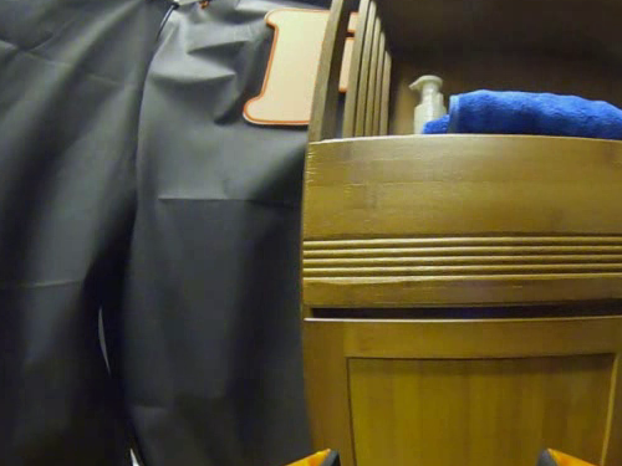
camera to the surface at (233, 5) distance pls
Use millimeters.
~764 millimeters.
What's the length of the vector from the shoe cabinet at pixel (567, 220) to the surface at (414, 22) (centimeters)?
~56.4 centimeters.
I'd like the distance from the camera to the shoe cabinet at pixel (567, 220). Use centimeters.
~23.2 centimeters.
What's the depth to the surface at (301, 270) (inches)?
~11.6 inches.
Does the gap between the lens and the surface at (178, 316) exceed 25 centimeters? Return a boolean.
True
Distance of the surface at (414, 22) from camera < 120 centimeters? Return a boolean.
True
